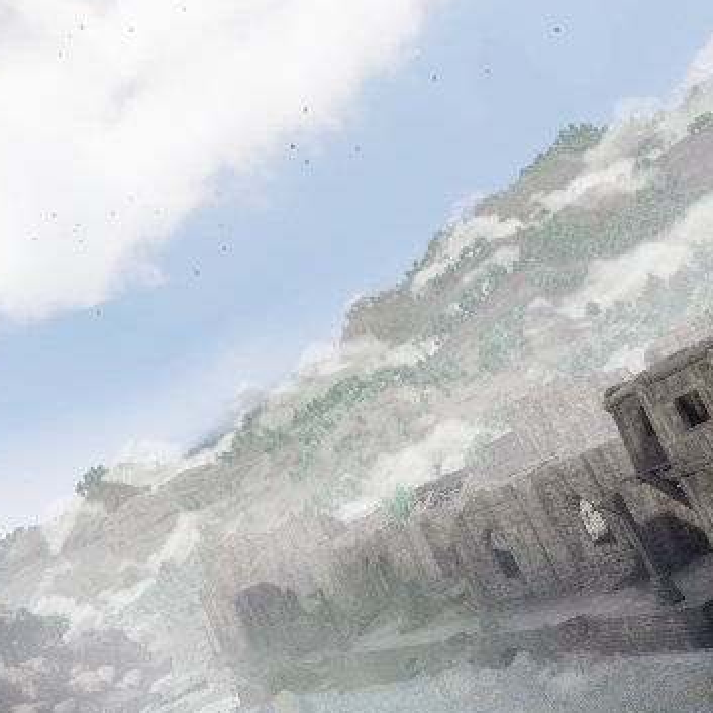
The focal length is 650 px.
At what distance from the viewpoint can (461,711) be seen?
29.2m

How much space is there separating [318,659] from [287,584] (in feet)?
89.1

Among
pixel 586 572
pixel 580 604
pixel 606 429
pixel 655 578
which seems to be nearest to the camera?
pixel 655 578

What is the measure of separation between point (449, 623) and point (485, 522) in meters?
6.91

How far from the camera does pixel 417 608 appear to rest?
45524mm

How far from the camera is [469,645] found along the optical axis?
1401 inches

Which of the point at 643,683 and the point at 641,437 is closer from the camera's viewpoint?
the point at 641,437

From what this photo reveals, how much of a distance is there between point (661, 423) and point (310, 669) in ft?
128

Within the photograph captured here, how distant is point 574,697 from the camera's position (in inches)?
1020

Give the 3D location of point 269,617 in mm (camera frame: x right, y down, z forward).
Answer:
(-8619, 25503, 59039)

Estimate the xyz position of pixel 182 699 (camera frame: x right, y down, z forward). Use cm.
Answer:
(-1727, 3419, 5822)

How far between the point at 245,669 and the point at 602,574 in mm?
35320

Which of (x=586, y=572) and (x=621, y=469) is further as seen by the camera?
(x=586, y=572)

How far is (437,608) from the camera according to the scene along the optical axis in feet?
145

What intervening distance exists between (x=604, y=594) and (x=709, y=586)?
586 cm

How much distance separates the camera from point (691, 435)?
19478 mm

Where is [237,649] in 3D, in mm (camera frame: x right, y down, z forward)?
(-14507, 35491, 72281)

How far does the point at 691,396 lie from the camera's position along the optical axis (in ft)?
71.3

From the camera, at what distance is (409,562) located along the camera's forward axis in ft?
202

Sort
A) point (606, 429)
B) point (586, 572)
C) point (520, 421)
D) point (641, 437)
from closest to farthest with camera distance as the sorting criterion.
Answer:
point (641, 437), point (586, 572), point (606, 429), point (520, 421)

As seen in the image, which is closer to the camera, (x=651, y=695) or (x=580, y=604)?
(x=651, y=695)

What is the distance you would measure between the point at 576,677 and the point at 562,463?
1127cm

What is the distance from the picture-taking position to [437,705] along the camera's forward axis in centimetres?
3129
